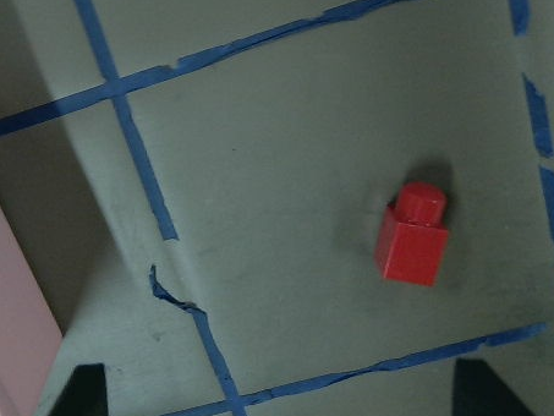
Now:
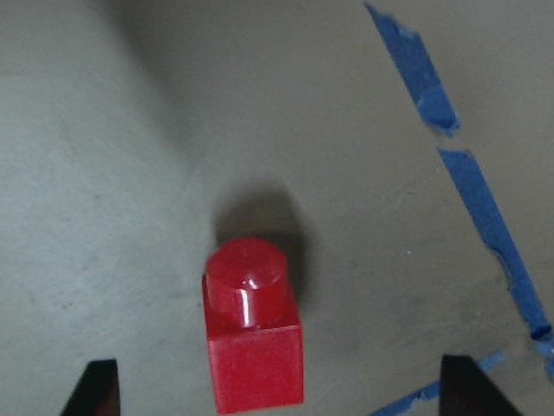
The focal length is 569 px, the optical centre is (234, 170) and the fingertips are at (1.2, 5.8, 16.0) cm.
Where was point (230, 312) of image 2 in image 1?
[409, 210]
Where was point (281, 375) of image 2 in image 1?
[428, 259]
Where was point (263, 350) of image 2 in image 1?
[423, 238]
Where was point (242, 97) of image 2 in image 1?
[445, 104]
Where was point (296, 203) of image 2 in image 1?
[453, 175]
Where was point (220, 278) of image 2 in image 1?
[409, 192]
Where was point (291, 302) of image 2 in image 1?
[441, 220]
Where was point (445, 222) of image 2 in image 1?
[532, 213]
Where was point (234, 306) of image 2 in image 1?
[413, 206]
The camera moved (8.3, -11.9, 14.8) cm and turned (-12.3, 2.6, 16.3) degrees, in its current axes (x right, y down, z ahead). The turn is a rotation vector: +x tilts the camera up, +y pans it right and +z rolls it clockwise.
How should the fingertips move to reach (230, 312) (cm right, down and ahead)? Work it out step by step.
Same point in image 1: (409, 210)
Lens distortion: small
Corrected for the turn = (409, 210) rotated by (12.3, -2.6, -16.3) degrees = (371, 41)
Disparity in y = 41 - 312 = -271 px
Pixels from centre = 41 - 170 = -129 px
Depth = (focal length × move down - pixels from centre × move ahead) / disparity = (569 × (-11.9) - (-129) × 14.8) / (-271) = (-6771.1 - (-1909.2)) / (-271) = -4861.9 / (-271) = 17.9 cm
Right of the camera = (x - centre x) × depth / focal length = (230 - 234) × 17.9 / 569 = -0.1 cm
Down from the camera = (y - centre y) × depth / focal length = (312 - 170) × 17.9 / 569 = 4.5 cm
From the fingertips = (right, down, depth) - fingertips = (-0.1, 4.5, 17.9) - (1.2, 5.8, 16.0) = (-1.3, -1.3, 1.9) cm
Between the fingers? no
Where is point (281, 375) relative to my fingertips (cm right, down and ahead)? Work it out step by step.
Same point in image 1: (428, 259)
Lens distortion: small
Corrected for the turn = (428, 259) rotated by (12.3, -2.6, -16.3) degrees = (399, 84)
Disparity in y = 84 - 375 = -291 px
Pixels from centre = 84 - 170 = -86 px
Depth = (focal length × move down - pixels from centre × move ahead) / disparity = (569 × (-11.9) - (-86) × 14.8) / (-291) = (-6771.1 - (-1272.8)) / (-291) = -5498.3 / (-291) = 18.9 cm
Right of the camera = (x - centre x) × depth / focal length = (281 - 234) × 18.9 / 569 = 1.6 cm
Down from the camera = (y - centre y) × depth / focal length = (375 - 170) × 18.9 / 569 = 6.8 cm
From the fingertips = (right, down, depth) - fingertips = (1.6, 6.8, 18.9) - (1.2, 5.8, 16.0) = (0.4, 1.0, 2.9) cm
Between the fingers? no
